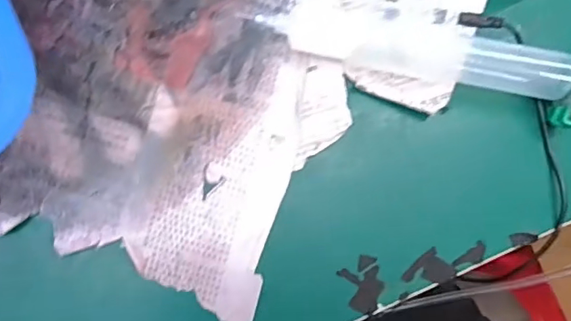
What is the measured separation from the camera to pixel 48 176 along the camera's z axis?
263 mm

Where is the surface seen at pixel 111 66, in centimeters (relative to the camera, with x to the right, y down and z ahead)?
(-9.8, -5.3, 27.4)

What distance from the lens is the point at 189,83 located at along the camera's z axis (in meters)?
0.289

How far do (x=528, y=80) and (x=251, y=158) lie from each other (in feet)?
0.530

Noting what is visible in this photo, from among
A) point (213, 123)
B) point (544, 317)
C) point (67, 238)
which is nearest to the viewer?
point (67, 238)

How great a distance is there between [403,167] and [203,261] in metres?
0.129

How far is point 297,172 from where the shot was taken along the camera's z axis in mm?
292

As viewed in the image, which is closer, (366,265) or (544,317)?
(366,265)

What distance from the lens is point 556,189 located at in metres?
0.321

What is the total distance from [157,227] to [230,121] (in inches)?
2.90

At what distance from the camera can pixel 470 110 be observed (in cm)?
32.3

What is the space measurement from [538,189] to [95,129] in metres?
0.257

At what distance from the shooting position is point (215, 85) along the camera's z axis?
292mm

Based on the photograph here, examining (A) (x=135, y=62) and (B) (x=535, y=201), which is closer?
(A) (x=135, y=62)

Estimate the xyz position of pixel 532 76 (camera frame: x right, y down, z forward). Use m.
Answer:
(0.135, -0.045, 0.315)

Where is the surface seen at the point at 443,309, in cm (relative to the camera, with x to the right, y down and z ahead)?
(13.7, 13.4, 46.7)

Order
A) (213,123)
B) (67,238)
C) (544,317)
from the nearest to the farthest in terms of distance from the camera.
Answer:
1. (67,238)
2. (213,123)
3. (544,317)

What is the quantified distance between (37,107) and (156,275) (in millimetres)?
116

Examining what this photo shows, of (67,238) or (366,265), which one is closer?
(67,238)

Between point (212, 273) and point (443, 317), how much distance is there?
0.892ft

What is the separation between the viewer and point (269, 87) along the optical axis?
0.981 feet

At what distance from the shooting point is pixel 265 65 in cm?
30.2

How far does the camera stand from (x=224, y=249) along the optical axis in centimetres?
27.8
